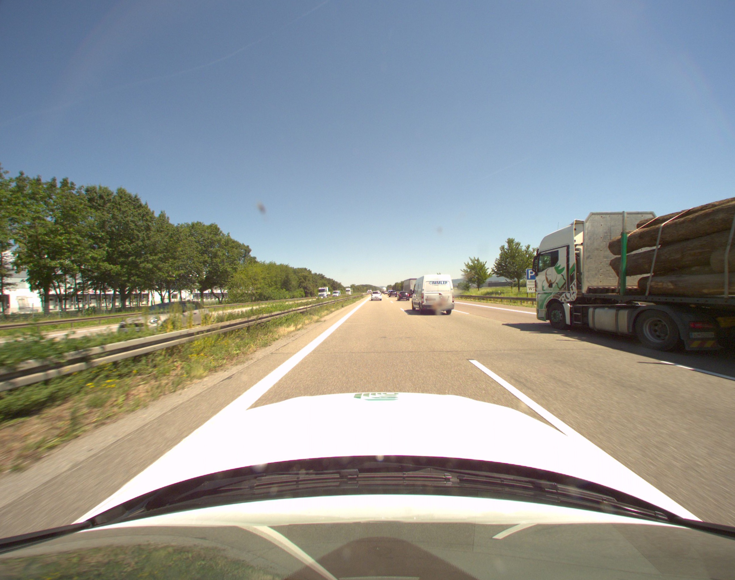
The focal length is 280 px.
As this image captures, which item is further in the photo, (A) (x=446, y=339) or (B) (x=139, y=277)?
(B) (x=139, y=277)

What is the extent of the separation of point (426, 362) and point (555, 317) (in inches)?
301

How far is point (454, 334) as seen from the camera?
9064 millimetres

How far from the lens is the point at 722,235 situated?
569 cm

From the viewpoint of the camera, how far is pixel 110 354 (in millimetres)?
4489

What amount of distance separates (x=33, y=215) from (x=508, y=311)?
46.8 metres

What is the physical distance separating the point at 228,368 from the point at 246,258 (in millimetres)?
77182

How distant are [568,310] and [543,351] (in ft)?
14.7

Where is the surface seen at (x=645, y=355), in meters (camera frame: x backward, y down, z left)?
(-5.93, 1.43, -5.89)

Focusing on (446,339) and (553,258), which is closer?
(446,339)

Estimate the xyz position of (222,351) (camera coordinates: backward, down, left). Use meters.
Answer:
(-6.81, 1.55, 3.71)

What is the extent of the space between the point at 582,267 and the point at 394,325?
689cm

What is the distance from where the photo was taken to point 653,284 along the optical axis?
796 centimetres

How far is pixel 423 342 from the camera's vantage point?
7.83m

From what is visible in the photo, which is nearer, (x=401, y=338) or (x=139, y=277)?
(x=401, y=338)

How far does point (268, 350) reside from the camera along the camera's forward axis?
7355 millimetres

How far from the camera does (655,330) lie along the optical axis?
21.7ft

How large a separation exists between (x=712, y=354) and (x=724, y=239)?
2325mm

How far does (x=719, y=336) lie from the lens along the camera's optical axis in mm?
5409

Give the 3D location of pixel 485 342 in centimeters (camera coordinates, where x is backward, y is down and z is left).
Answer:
(-764, 150, -312)

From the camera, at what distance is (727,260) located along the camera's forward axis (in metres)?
5.70

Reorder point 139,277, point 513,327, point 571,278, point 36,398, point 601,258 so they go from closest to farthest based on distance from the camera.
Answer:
point 36,398, point 601,258, point 571,278, point 513,327, point 139,277

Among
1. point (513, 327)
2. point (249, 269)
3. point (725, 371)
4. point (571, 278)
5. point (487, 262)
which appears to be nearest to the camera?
point (725, 371)
